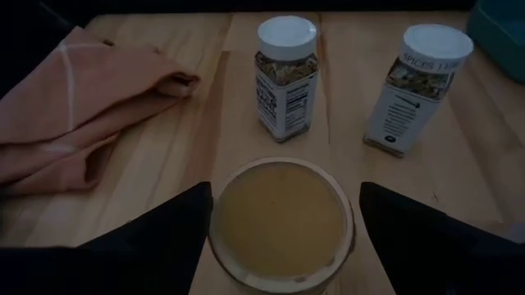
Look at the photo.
To stack the round lid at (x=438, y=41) on top of the tan-lidded spice jar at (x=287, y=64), which way across the picture must the round lid be moved, right or left?
Left
In a mirrored, selfie-style preview of this shot, which way from the tan-lidded spice jar is the round lid: left or right?
Left
